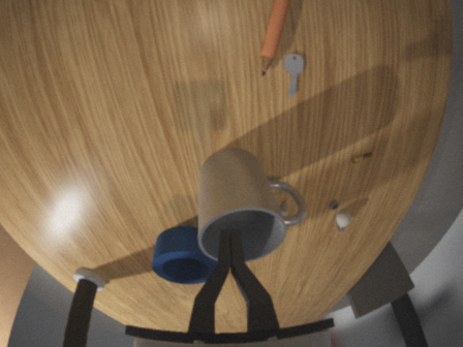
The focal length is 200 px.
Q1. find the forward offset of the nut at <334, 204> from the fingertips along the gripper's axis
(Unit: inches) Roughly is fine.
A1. About 4 inches

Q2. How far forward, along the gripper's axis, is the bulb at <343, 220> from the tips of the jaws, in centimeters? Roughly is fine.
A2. About 9 centimeters

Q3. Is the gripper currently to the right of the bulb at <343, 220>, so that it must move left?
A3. Nope

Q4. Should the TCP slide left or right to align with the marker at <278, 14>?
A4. Right

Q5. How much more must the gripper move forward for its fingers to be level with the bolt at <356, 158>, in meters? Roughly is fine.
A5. About 0.12 meters

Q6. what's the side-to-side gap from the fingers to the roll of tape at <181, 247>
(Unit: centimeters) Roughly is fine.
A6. Left: 6 centimeters

